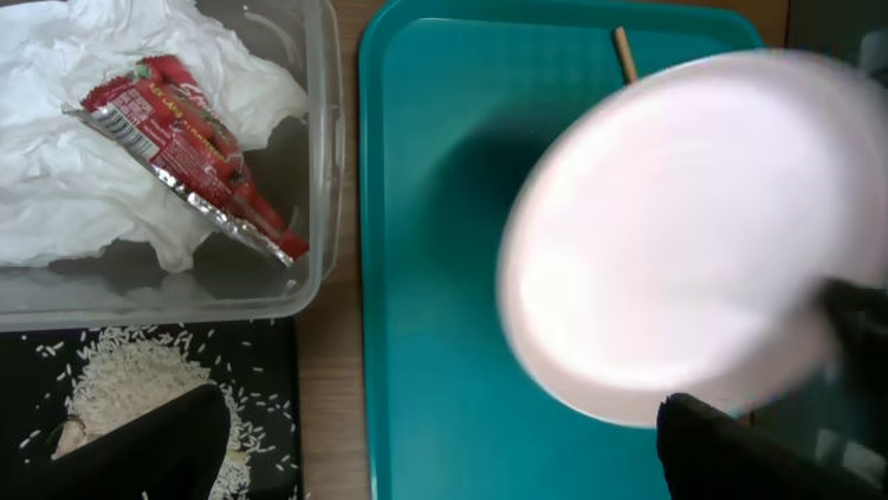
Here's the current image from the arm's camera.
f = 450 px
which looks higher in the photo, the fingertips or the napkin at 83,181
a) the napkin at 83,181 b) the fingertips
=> a
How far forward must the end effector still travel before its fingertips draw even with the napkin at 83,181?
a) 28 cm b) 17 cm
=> b
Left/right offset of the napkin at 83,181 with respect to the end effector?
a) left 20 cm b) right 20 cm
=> a
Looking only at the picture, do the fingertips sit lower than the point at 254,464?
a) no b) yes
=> a
